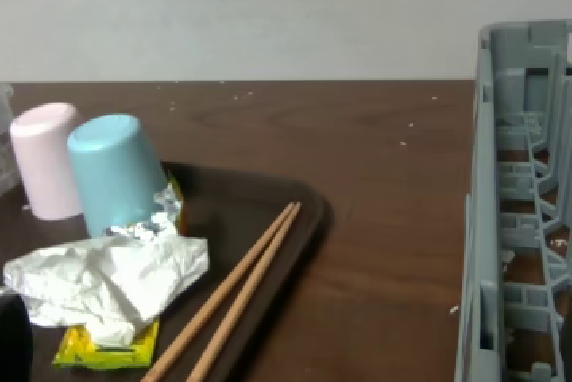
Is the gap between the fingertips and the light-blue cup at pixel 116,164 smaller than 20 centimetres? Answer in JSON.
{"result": false}
